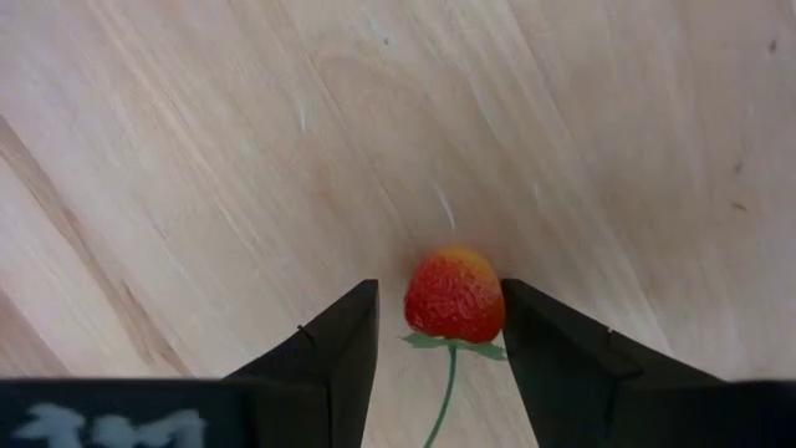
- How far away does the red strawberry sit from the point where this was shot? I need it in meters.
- Approximately 0.099 m.
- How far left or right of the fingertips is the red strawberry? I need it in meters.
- My estimate is 0.002 m to the right.
